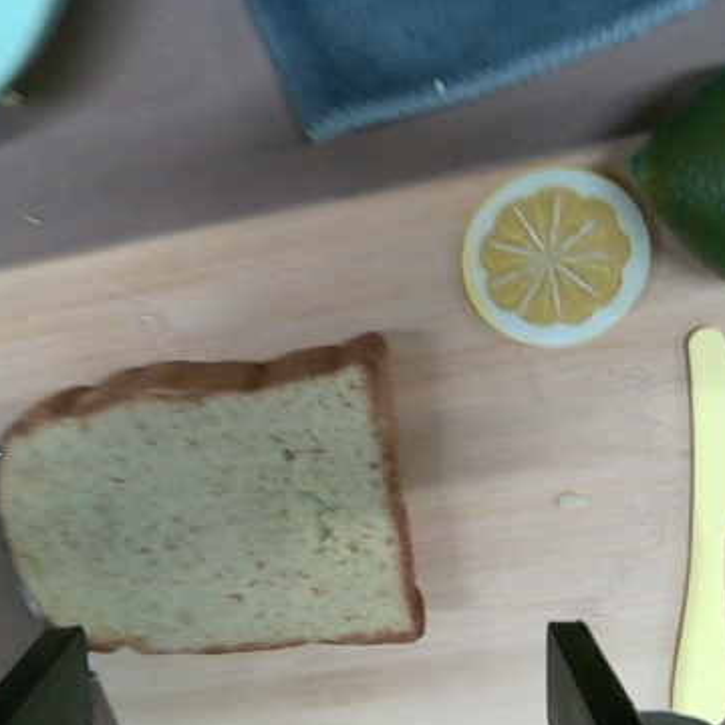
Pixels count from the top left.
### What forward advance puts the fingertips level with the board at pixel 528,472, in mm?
For the fingertips to be even with the board at pixel 528,472, the arm must advance 116mm.

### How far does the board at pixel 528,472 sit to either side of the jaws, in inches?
Relative to the jaws, the side-to-side position of the board at pixel 528,472 is 2.7in to the right.

